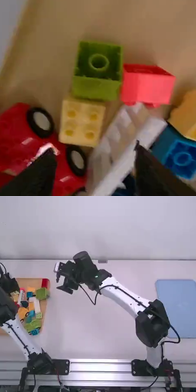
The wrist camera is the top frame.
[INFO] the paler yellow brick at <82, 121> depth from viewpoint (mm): 130
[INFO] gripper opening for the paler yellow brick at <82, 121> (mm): 34
